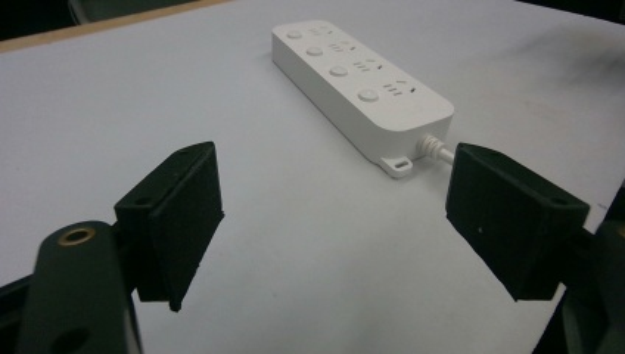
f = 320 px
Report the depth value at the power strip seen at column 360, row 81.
About 0.251 m
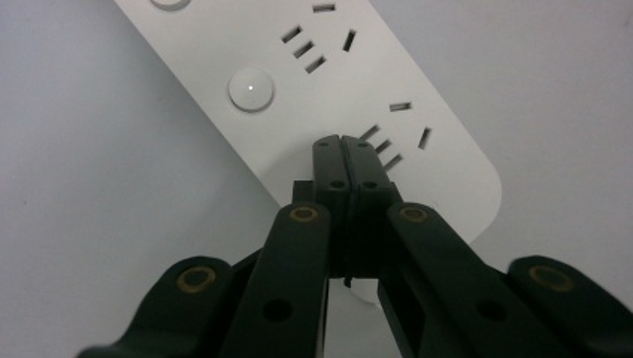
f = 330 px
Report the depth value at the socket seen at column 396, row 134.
About 0.111 m
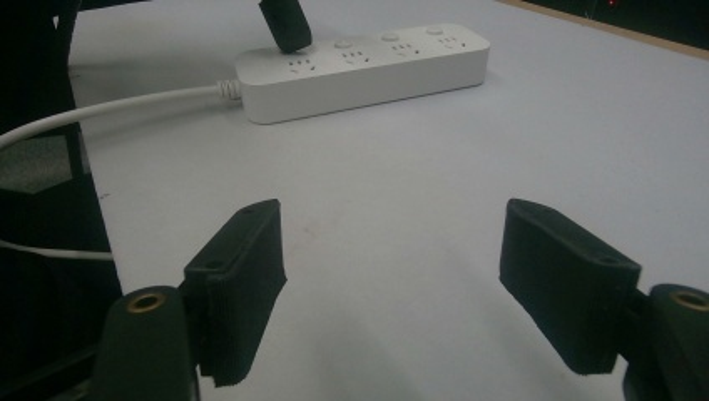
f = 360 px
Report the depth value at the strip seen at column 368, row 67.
About 0.262 m
